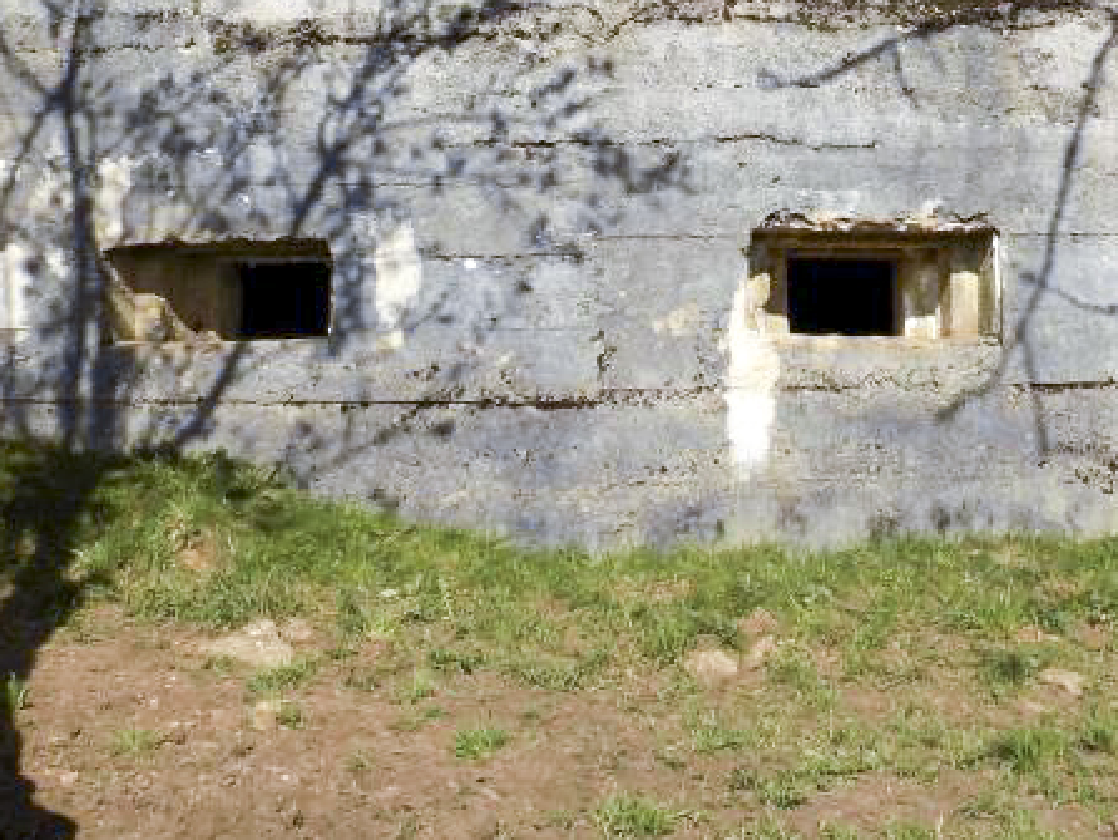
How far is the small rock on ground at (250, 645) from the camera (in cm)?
579.3
